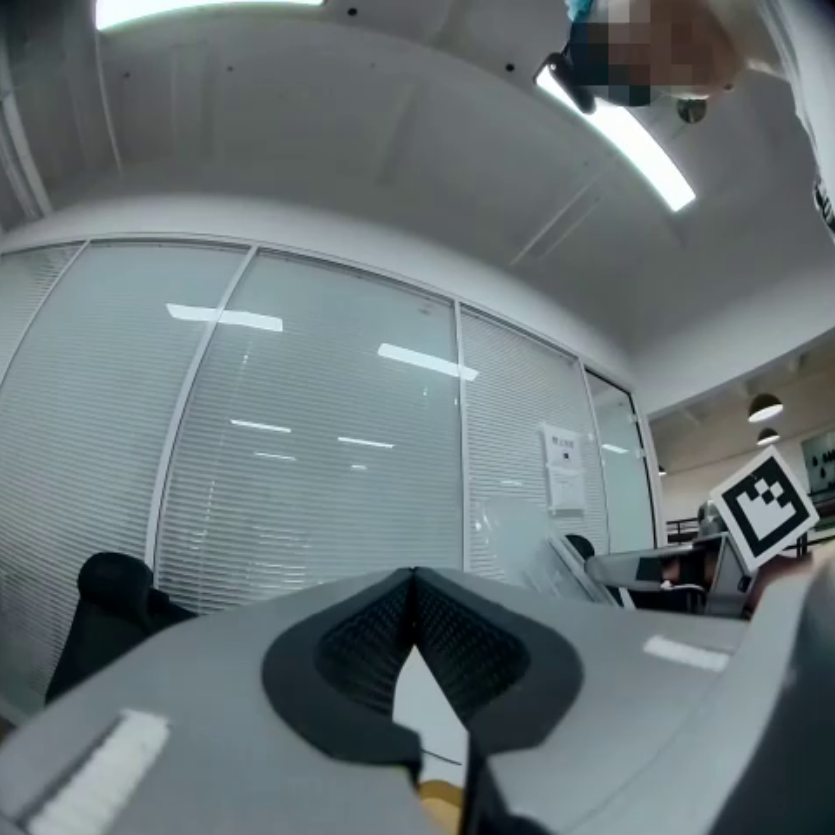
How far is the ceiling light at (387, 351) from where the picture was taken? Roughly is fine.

Looks like 1131mm.

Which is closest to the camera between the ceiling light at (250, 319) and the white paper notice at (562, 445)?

The ceiling light is nearer the lens.

